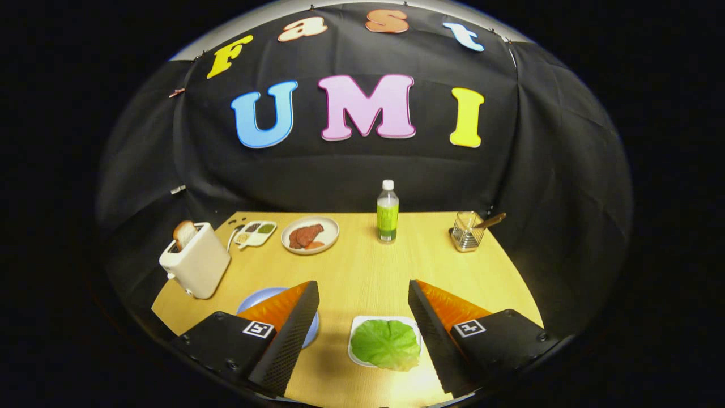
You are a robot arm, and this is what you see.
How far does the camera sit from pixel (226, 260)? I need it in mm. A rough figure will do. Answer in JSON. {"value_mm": 429}
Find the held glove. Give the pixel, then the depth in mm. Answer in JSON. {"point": null, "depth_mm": null}
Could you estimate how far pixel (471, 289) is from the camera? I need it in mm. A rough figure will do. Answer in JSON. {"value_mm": 361}
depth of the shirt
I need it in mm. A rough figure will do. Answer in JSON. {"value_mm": null}
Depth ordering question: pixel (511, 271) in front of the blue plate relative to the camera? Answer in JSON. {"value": false}
